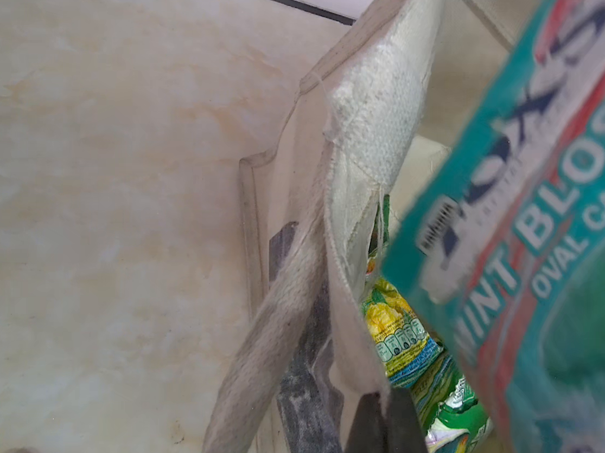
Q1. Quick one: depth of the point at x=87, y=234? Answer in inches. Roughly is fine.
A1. 13

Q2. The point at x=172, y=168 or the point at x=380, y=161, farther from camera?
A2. point at x=172, y=168

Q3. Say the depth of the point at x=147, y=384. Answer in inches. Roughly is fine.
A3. 12

